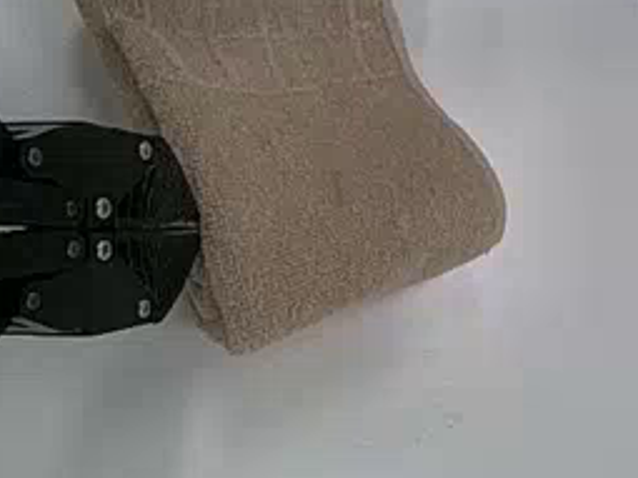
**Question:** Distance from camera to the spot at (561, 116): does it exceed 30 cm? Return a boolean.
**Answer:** True

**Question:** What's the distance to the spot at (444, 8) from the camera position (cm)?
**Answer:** Around 40.8 cm.

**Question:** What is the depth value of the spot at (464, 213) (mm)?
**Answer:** Around 288 mm.

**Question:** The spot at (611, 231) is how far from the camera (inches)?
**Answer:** Around 16.5 in.

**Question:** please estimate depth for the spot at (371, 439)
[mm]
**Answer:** Around 260 mm.

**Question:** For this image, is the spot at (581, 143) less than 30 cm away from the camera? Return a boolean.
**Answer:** False

